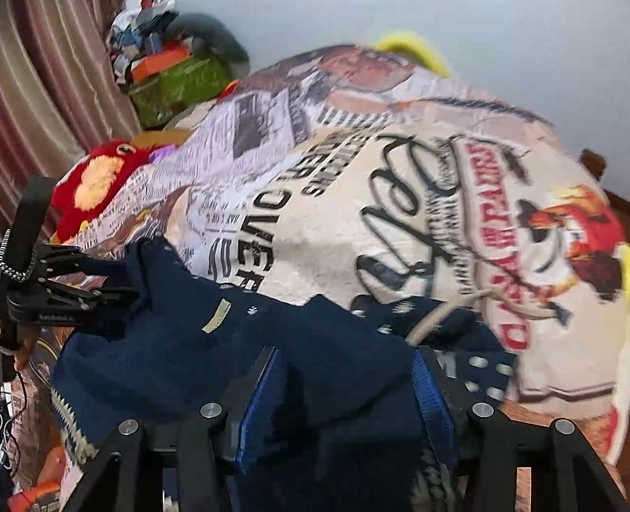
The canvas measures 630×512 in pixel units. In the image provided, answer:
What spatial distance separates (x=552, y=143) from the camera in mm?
316

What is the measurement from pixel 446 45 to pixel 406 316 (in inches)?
50.05

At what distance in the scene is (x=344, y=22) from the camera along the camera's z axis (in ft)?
3.375

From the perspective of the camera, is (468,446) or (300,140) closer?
(468,446)

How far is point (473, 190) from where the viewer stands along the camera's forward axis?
0.888ft

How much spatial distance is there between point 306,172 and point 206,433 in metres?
0.280

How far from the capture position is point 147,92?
124.2cm

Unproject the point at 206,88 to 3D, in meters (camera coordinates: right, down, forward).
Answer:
(-0.622, -0.933, 1.379)

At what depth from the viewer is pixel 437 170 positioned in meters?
0.285

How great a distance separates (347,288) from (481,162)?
0.218 metres

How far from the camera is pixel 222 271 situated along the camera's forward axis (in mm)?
312

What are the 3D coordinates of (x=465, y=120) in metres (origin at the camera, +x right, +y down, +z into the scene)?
(0.223, -0.213, 0.374)

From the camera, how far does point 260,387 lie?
3.46 inches

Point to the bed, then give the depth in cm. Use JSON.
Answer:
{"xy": [438, 220], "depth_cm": 25.9}

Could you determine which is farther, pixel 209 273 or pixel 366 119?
pixel 366 119

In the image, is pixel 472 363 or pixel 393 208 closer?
pixel 472 363

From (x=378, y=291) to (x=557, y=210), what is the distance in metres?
0.233

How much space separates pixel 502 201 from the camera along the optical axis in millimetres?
264
